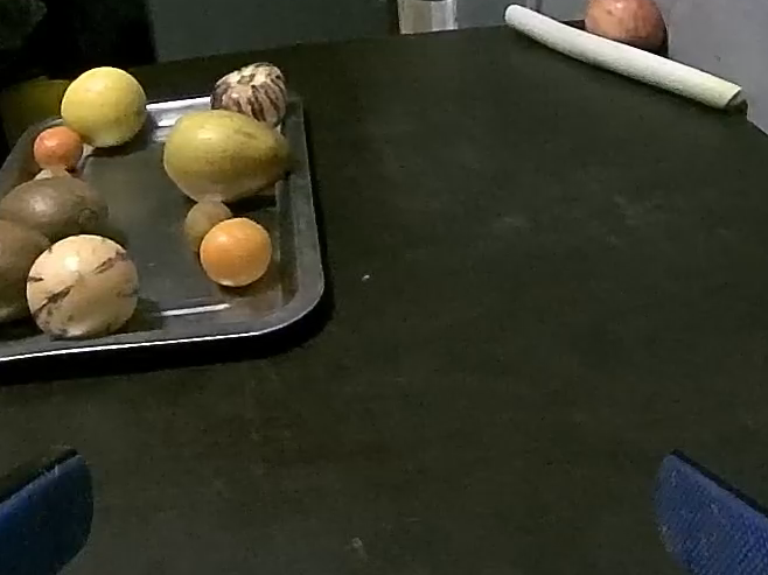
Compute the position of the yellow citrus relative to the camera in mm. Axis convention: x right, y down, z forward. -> -182, -94, 563
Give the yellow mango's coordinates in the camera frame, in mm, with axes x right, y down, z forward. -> -84, -51, 475
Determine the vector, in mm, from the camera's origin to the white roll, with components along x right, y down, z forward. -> 185, -143, 637
